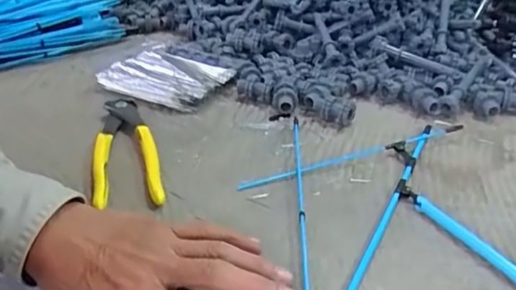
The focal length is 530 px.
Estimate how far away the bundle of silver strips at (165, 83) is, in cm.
57.1
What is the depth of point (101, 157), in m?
0.44
